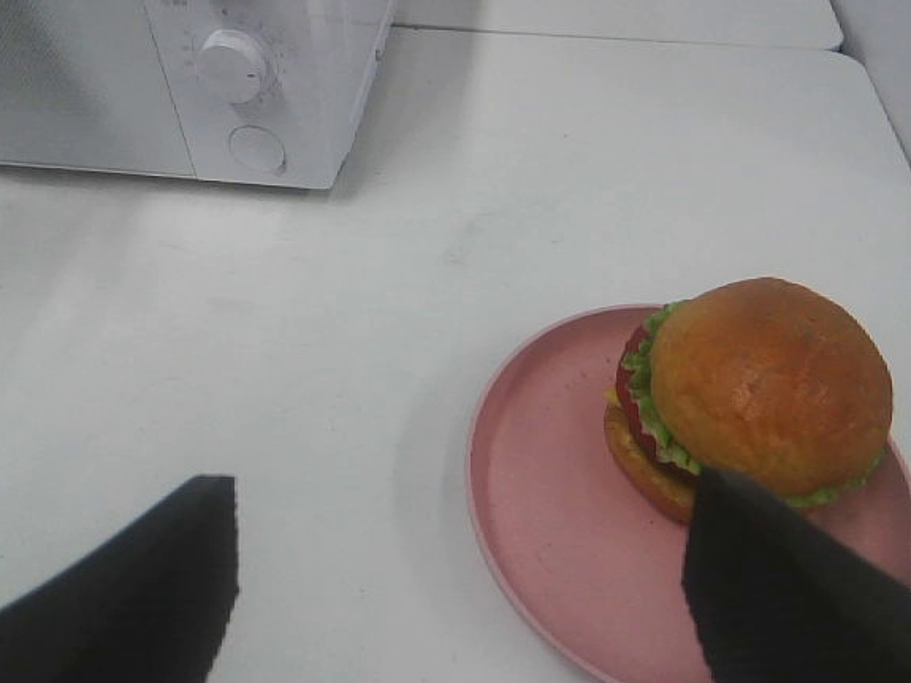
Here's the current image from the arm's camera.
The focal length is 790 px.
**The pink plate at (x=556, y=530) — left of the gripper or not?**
No

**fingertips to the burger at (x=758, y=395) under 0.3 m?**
Yes

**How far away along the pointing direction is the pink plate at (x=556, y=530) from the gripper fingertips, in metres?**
~0.216 m

